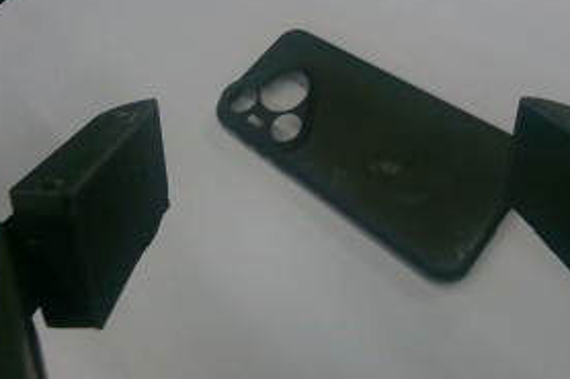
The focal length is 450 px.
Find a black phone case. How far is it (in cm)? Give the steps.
Location: (390, 154)
Edges: (330, 202), (413, 88)
Size in pixels = √((413 − 330)² + (202 − 88)²) = 141 px
True size ≈ 7.5 cm
Depth = focal length × true size / size in pixels = 450 × 7.5 / 141 = 23.9 cm
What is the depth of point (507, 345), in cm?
17.7
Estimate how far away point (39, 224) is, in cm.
6.6
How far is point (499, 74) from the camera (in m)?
0.240
